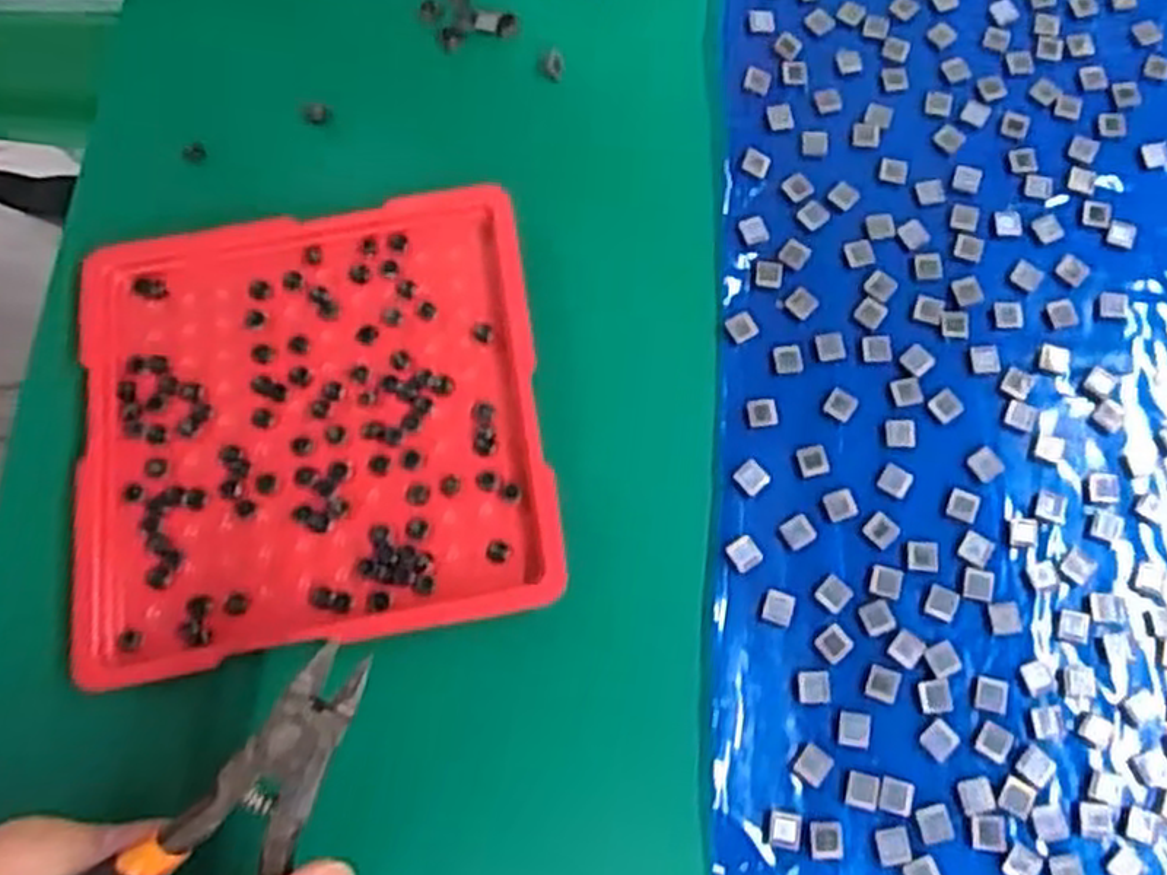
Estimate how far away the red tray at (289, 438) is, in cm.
23.6
